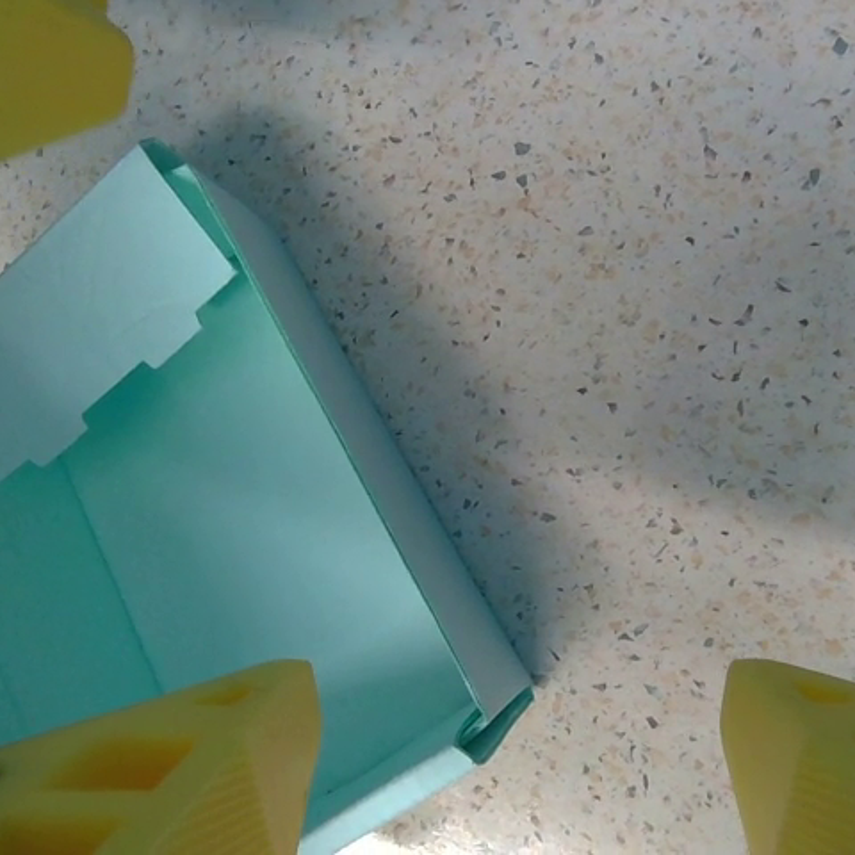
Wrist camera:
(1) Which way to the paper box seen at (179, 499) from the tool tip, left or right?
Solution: Left
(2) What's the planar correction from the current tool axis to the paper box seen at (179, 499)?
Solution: Left 3.9 inches / down 1.4 inches
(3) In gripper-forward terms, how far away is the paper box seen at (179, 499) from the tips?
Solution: 4.2 inches
